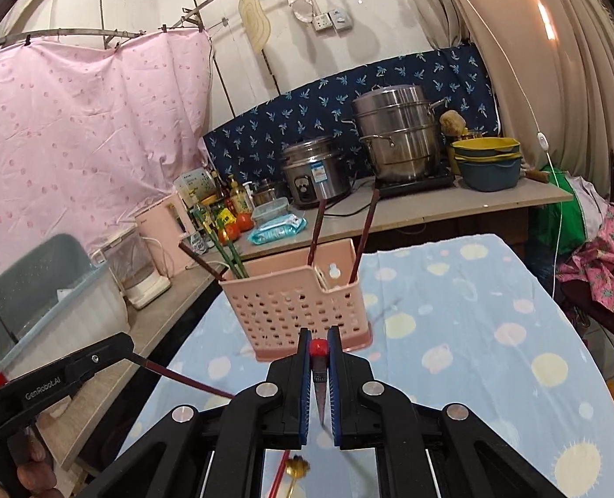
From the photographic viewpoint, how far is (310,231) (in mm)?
822

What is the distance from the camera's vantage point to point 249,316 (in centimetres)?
36.8

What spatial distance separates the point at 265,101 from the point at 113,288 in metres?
1.166

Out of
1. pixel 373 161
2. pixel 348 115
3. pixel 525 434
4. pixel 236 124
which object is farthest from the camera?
pixel 236 124

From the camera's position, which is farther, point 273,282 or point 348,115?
point 348,115

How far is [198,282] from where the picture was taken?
689 mm

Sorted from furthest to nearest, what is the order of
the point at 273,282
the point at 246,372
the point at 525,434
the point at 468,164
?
the point at 468,164 > the point at 246,372 > the point at 273,282 > the point at 525,434

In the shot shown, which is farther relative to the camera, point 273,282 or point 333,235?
point 333,235

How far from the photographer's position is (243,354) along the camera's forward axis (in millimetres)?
422

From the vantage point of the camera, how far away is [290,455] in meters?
0.238

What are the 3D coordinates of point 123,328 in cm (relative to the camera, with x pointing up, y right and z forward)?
(-18.5, -45.7, 53.9)

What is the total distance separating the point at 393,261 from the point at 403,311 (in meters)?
0.165

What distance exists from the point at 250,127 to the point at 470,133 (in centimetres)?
100.3

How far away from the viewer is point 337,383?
0.076m

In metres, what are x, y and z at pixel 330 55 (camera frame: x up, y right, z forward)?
(0.960, 0.099, 1.088)

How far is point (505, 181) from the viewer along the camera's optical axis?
0.636 metres

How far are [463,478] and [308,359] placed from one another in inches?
2.62

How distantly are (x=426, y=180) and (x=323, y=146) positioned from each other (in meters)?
0.408

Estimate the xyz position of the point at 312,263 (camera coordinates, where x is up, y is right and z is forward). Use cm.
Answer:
(-2.0, 0.7, 37.8)

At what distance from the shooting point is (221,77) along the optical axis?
1.250 m

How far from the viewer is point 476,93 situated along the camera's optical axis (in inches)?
32.58

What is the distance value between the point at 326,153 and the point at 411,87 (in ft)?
1.338

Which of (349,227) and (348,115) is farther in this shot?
(348,115)
